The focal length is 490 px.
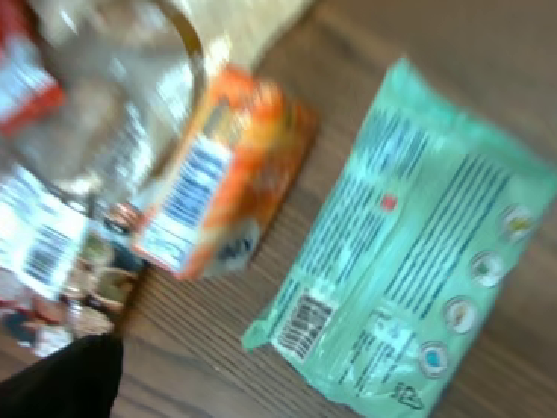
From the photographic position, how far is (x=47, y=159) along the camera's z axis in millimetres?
221

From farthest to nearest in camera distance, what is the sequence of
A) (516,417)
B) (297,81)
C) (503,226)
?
1. (297,81)
2. (516,417)
3. (503,226)

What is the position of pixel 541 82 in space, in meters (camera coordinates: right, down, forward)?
(0.103, -0.050, 0.179)

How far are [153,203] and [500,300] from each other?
13.5 centimetres

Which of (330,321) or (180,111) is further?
(180,111)

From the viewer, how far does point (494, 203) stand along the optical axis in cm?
16.3

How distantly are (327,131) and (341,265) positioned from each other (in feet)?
0.196

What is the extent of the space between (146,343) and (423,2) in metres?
0.195

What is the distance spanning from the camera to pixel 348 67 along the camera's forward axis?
206 mm

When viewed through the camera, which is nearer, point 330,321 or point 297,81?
point 330,321

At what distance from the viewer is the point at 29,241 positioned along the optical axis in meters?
0.224

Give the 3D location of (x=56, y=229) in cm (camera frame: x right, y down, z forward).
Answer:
(-9.1, 0.8, 21.9)

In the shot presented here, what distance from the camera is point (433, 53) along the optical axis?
19.3cm

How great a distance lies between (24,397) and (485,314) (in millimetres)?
142

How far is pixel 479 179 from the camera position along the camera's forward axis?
16.5 centimetres

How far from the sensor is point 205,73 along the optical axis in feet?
0.690

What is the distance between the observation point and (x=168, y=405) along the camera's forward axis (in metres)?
0.234

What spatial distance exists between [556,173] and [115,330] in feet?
0.674

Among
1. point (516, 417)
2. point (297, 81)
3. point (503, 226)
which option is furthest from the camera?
point (297, 81)

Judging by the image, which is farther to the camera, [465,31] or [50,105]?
[50,105]

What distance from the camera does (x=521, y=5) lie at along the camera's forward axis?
18.2cm

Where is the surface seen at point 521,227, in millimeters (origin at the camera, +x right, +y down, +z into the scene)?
(83, 7, 159)

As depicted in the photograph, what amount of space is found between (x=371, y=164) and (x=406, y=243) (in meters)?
0.032
